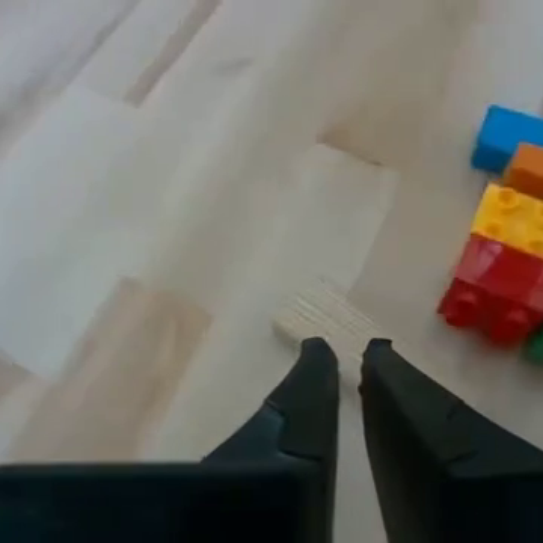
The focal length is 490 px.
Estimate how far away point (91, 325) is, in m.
0.190
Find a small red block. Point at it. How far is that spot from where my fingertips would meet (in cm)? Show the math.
Where the fingertips would meet: pixel (351, 361), depth ≈ 11.0 cm
Small red block: pixel (504, 288), depth ≈ 15.8 cm
Ahead = object depth - fingertip depth = 15.8 - 11.0 = 4.8 cm
Right of the fingertips ≈ 5.4 cm
Down from the fingertips ≈ -1.5 cm
Straight-line distance = √(ahead² + right² + down²) = √(4.8² + 5.4² + (-1.5)²) = 7.4 cm
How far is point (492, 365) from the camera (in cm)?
17.8
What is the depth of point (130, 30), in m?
0.259
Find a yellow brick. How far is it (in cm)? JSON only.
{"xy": [521, 220], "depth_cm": 18.0}
